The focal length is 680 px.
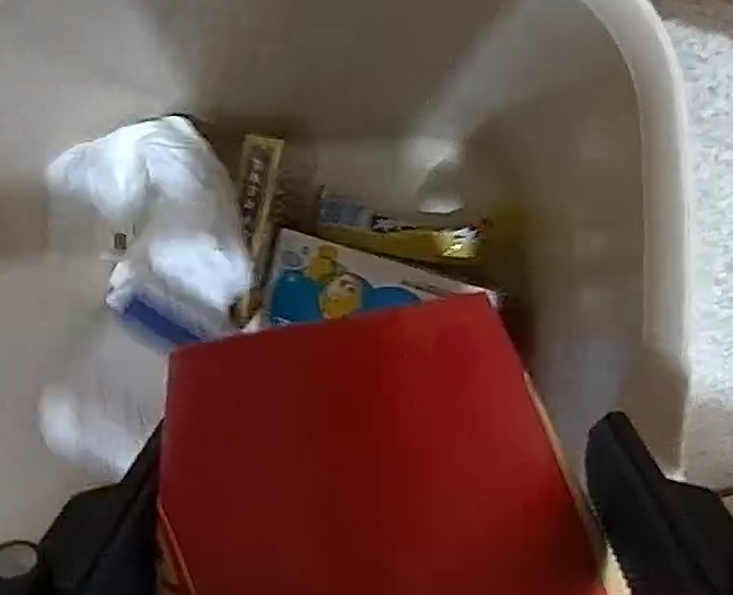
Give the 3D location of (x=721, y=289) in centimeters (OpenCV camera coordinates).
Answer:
(18.9, -0.2, 32.5)

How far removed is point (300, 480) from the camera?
0.088 meters

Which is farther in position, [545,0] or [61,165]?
[61,165]

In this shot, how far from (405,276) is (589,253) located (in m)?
0.113

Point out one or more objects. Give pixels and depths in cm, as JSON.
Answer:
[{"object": "cream plastic bin", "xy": [629, 168], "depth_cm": 13.3}]

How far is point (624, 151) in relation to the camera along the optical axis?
0.443 feet

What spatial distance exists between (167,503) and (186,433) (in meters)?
0.011

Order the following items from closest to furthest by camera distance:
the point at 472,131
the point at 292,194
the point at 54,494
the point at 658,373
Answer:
1. the point at 658,373
2. the point at 54,494
3. the point at 472,131
4. the point at 292,194

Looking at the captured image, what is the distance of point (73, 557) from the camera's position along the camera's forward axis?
0.257 ft

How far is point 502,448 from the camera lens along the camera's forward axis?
95 mm

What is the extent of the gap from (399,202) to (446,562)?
10.54 inches

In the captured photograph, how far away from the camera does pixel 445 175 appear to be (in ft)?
1.091

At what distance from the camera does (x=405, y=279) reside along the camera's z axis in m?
0.281

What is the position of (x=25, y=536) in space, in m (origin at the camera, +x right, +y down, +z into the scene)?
(-0.130, 0.092, 0.222)

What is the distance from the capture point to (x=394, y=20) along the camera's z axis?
162mm

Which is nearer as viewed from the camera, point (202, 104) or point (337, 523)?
point (337, 523)

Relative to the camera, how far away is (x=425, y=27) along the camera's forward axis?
0.540 ft

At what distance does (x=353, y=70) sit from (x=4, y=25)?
11.0 cm
